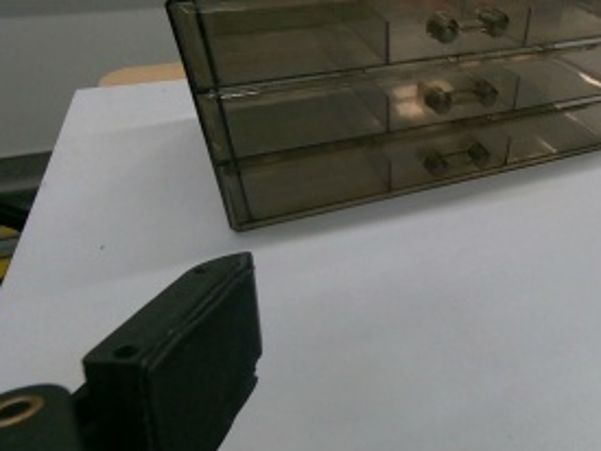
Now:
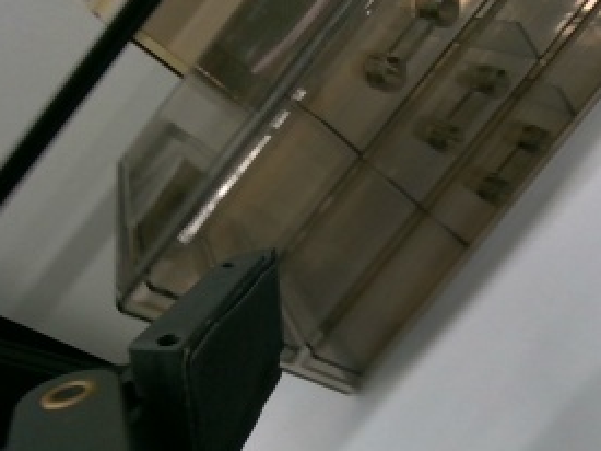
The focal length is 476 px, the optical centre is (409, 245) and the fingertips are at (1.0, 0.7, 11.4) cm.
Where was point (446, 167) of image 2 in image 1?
[421, 124]
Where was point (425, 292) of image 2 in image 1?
[340, 199]
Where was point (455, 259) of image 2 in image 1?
[375, 193]
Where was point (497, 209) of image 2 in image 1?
[429, 181]
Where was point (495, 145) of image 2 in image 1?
[452, 140]
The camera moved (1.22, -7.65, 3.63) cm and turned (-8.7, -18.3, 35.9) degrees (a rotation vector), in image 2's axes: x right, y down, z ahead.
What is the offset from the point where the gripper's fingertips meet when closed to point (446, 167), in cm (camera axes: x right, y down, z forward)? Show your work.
Match in image 1: (421, 124)
Lens distortion: small
Without the rotation = (421, 124) rotated by (8.7, 18.3, -35.9) degrees = (468, 11)
Disparity in y = 11 − 167 = -156 px
Pixels from centre = 11 − 245 = -234 px
Depth = (focal length × move down − pixels from centre × move ahead) ÷ disparity = (476 × (-7.65) − (-234) × 3.63) ÷ (-156) = (-3641.4 − (-849.42)) ÷ (-156) = -2791.98 ÷ (-156) = 17.9 cm
Right of the camera = (x − centre x) × depth ÷ focal length = (446 − 409) × 17.9 ÷ 476 = 1.4 cm
Down from the camera = (y − centre y) × depth ÷ focal length = (167 − 245) × 17.9 ÷ 476 = -2.9 cm
From the fingertips = (right, down, depth) − fingertips = (1.4, -2.9, 17.9) − (1.0, 0.7, 11.4) = (0.4, -3.6, 6.5) cm
Between the fingers? no
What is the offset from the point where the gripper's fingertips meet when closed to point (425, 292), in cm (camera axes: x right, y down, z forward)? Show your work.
Match in image 1: (340, 199)
Lens distortion: small
Without the rotation = (340, 199) rotated by (8.7, 18.3, -35.9) degrees = (447, 133)
Disparity in y = 133 − 292 = -159 px
Pixels from centre = 133 − 245 = -112 px
Depth = (focal length × move down − pixels from centre × move ahead) ÷ disparity = (476 × (-7.65) − (-112) × 3.63) ÷ (-159) = (-3641.4 − (-406.56)) ÷ (-159) = -3234.84 ÷ (-159) = 20.3 cm
Right of the camera = (x − centre x) × depth ÷ focal length = (425 − 409) × 20.3 ÷ 476 = 0.7 cm
Down from the camera = (y − centre y) × depth ÷ focal length = (292 − 245) × 20.3 ÷ 476 = 2.0 cm
From the fingertips = (right, down, depth) − fingertips = (0.7, 2.0, 20.3) − (1.0, 0.7, 11.4) = (-0.3, 1.3, 8.9) cm
Between the fingers? no
